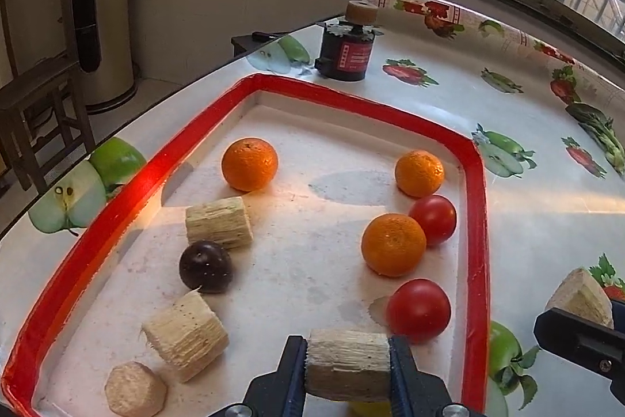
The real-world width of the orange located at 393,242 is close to 3 cm.
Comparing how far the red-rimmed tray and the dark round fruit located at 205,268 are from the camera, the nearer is the dark round fruit.
